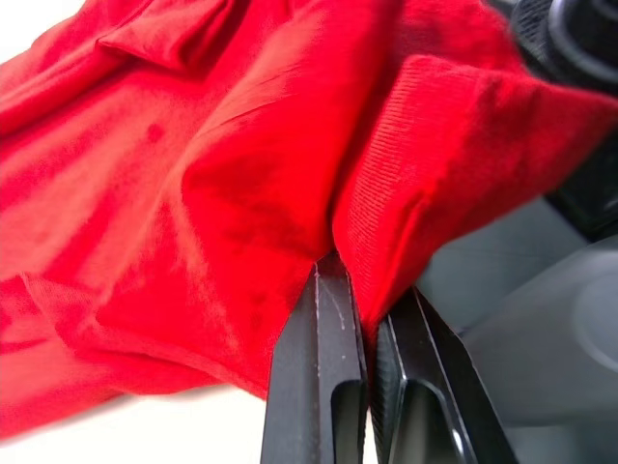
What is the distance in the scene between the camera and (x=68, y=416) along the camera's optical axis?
146 mm

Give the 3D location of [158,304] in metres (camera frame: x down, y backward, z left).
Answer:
(0.020, -0.105, 0.042)

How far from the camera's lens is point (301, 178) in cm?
8.3

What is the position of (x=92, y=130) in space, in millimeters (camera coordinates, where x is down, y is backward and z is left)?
(-46, -169, 98)

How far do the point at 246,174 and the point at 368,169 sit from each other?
0.031 meters

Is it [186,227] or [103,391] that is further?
[103,391]

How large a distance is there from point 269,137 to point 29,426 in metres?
0.152

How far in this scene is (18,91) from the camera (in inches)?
6.95

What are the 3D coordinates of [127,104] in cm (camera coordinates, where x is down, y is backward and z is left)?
(-5.5, -16.5, 7.9)

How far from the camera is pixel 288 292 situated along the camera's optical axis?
9.3cm

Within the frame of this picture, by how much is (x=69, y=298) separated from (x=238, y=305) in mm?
81

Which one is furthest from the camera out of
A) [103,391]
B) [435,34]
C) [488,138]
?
[103,391]

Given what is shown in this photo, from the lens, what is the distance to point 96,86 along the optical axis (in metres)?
0.174

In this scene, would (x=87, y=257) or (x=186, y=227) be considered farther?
(x=87, y=257)

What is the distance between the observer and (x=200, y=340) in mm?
101

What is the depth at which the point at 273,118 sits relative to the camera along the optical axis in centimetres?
7.9

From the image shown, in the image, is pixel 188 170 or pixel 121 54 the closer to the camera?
pixel 188 170

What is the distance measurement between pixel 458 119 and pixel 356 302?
1.34 inches

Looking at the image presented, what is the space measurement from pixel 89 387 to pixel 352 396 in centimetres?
12.1

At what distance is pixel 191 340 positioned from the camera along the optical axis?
4.05 inches

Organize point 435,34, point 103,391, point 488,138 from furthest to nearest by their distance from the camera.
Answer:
point 103,391
point 435,34
point 488,138

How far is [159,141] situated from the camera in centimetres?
15.3
